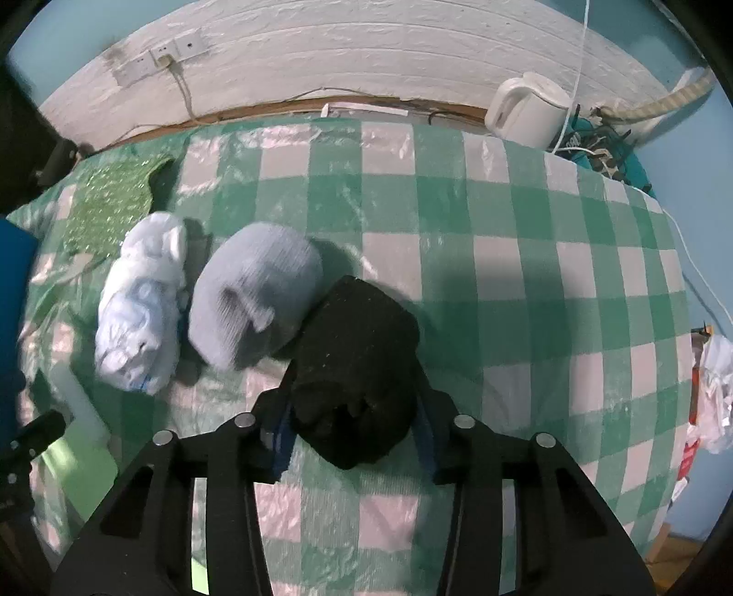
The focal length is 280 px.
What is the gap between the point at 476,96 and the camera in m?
0.56

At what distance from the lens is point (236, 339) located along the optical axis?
94 mm

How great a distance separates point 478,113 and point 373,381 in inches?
32.25

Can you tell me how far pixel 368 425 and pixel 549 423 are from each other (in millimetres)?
109

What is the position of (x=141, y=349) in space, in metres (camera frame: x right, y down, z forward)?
(-0.087, 0.021, 0.091)

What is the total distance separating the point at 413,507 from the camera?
0.363ft

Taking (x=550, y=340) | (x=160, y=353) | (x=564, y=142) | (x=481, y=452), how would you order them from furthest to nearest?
1. (x=564, y=142)
2. (x=550, y=340)
3. (x=160, y=353)
4. (x=481, y=452)

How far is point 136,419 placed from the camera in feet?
0.40

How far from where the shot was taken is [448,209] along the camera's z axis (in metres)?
0.14

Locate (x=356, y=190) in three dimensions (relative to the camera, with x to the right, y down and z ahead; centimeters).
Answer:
(0.1, -5.8, 14.6)

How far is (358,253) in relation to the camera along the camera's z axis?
0.468 feet

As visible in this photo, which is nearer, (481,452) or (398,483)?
(481,452)

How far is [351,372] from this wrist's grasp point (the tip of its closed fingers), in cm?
4.6

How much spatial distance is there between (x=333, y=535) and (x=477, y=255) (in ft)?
0.55

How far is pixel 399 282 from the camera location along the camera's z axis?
0.14 metres

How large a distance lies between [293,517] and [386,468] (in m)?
0.06

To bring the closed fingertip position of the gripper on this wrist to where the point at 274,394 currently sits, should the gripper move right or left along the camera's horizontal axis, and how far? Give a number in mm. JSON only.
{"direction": "left", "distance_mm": 29}

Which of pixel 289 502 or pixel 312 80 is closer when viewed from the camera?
pixel 289 502

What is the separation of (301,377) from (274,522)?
9.6 centimetres

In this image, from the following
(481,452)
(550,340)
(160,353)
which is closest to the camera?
(481,452)

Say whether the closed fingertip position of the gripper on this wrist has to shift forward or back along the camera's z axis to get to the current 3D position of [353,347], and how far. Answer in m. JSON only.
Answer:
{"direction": "back", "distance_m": 0.037}

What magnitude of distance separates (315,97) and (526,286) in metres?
0.75

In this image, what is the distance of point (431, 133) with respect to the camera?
0.14 metres

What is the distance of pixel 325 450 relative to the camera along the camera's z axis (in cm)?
9.4

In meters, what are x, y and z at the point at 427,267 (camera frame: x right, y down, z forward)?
(0.037, -0.015, 0.140)

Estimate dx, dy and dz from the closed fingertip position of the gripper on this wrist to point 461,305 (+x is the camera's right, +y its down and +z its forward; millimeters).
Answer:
(53, -32, 7)

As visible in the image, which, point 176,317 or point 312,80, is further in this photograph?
point 312,80
